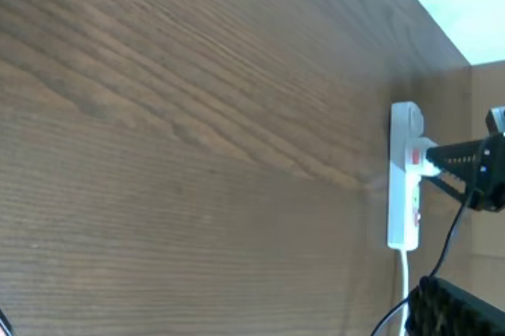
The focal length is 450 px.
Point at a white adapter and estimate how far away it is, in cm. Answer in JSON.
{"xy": [410, 165], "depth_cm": 59.6}
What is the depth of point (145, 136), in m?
0.318
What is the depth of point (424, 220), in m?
0.727
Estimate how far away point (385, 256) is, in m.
0.607
